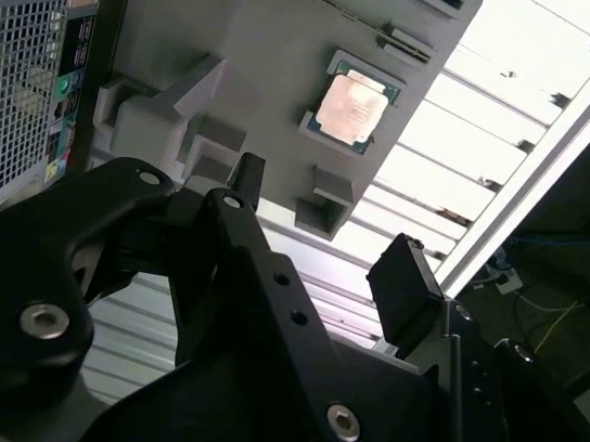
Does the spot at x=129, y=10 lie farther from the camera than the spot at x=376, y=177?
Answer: No.
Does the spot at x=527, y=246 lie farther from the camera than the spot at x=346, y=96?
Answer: Yes.
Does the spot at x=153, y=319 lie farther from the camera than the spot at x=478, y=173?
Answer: Yes.
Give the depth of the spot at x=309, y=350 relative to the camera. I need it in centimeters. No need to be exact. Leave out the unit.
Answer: 7
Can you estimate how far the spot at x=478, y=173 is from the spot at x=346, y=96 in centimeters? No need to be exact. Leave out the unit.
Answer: 13
